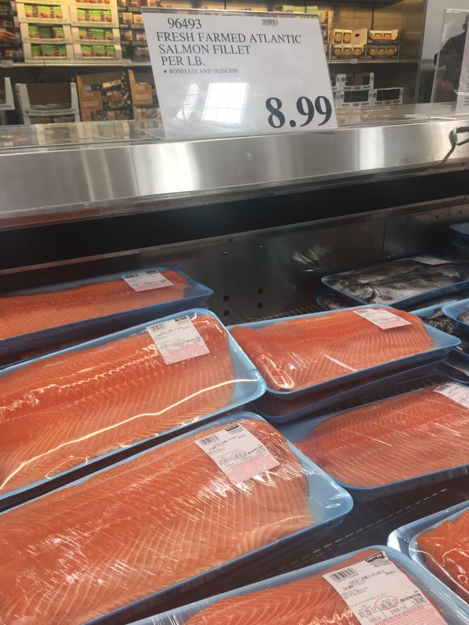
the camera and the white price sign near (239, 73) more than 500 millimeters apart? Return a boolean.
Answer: true
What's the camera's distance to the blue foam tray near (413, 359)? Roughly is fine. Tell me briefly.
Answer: 1077 millimeters, roughly.
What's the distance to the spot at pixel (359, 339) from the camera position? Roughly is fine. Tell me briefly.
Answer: Somewhere near 1103 millimeters.
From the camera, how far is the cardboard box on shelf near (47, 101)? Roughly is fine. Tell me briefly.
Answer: Depth: 3554 millimeters.
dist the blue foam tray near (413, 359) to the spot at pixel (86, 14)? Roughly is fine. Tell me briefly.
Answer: They're about 3083 millimeters apart.
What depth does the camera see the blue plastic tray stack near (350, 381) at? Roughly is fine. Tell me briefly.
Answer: About 1053 millimeters.
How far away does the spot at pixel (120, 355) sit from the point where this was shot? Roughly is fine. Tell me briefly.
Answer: Close to 1014 millimeters.
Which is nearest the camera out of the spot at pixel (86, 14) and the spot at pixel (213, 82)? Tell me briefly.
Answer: The spot at pixel (213, 82) is the nearer one.
